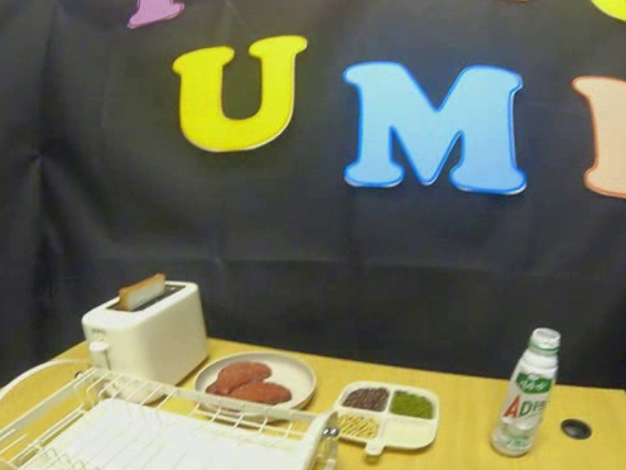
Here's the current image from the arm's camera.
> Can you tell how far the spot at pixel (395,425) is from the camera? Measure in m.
0.511 metres
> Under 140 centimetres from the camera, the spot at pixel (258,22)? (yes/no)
Yes
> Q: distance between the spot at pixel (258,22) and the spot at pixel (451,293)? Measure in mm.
800 millimetres
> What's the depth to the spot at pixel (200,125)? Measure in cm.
87.3 centimetres
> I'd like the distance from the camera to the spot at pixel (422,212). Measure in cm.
78.2 centimetres
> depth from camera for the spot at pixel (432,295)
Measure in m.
0.787 metres
